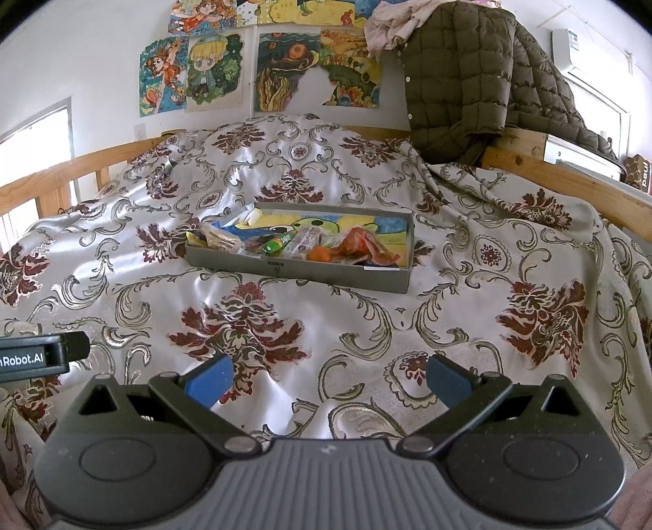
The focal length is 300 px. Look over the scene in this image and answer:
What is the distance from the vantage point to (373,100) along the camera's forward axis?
111.4 cm

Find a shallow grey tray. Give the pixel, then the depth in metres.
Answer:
[293, 270], 0.414 metres

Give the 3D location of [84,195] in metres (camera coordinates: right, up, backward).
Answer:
(-1.311, 0.471, -1.167)

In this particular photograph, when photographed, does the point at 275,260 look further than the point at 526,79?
No

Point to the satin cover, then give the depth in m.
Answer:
[326,325], 0.349 m

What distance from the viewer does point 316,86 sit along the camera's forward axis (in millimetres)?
1073

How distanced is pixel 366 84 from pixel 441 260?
3.340ft

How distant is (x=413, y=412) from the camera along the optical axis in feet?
0.774

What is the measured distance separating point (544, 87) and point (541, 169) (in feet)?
1.404

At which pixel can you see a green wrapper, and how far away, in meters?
(276,243), 0.422 meters

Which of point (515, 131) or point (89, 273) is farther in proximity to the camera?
point (515, 131)

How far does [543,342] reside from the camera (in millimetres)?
285

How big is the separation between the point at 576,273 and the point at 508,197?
0.280 meters

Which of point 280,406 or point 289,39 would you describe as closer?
point 280,406

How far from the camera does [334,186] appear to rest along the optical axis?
73.4 cm

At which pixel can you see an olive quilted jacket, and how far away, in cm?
(468, 81), 65.8 cm

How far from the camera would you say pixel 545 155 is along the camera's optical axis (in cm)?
53.6

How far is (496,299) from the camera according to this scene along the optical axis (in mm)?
371

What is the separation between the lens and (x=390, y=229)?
0.578 meters

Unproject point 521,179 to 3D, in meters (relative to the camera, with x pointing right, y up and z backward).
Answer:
(0.407, 0.221, -0.526)

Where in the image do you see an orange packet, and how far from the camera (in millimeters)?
(362,246), 411 millimeters

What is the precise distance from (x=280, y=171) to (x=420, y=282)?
506mm
